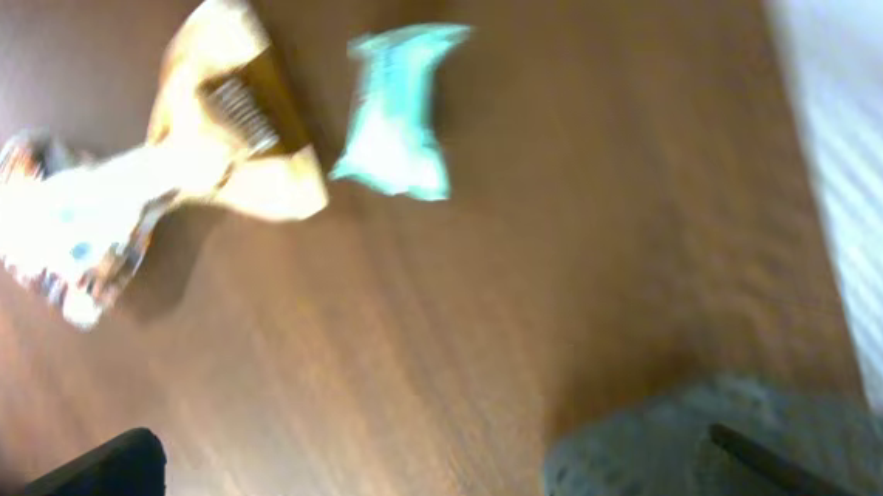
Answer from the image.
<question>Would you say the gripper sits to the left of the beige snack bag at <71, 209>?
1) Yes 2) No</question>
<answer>2</answer>
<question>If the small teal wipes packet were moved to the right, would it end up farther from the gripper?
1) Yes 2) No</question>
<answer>2</answer>
